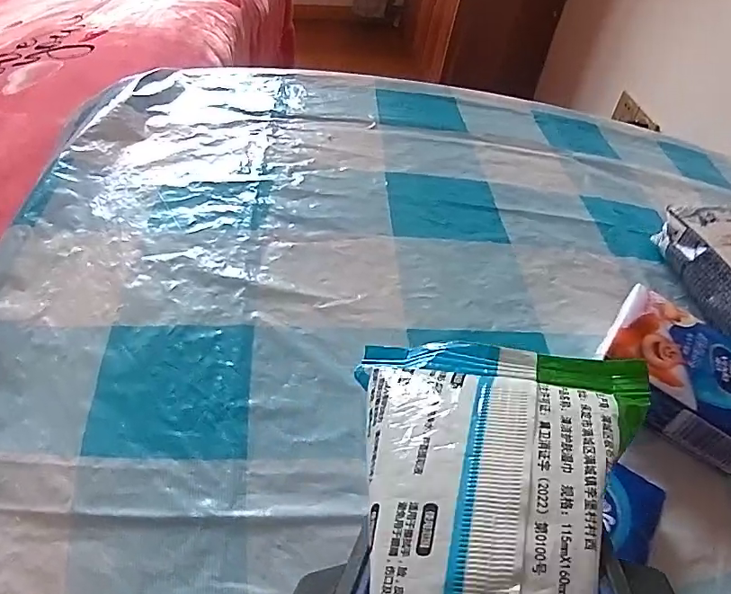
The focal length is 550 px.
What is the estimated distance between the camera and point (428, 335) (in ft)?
0.676

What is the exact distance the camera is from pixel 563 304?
0.752 feet

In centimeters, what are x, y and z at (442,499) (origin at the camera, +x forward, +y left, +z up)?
(9.5, -1.3, -3.7)

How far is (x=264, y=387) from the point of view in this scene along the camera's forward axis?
181mm

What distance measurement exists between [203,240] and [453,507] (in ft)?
0.573

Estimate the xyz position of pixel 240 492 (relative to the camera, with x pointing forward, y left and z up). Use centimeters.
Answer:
(15.2, 3.8, -5.5)

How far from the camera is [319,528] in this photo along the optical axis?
14.7 cm

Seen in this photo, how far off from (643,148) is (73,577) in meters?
0.431

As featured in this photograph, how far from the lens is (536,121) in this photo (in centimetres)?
36.8

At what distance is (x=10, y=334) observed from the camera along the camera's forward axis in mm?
183

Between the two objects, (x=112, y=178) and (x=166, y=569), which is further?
(x=112, y=178)

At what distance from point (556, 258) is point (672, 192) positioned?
0.152 m

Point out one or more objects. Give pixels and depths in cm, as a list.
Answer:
- wet-wipe packet (491,569): 8.3 cm
- blue-checked tablecloth (175,300): 20.5 cm
- blue tissue pack (708,391): 16.8 cm

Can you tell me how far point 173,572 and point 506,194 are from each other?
0.789 ft

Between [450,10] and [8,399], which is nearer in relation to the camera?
[8,399]

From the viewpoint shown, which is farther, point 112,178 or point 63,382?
point 112,178

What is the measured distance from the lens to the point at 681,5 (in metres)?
0.888

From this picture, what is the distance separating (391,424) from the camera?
11.1 centimetres
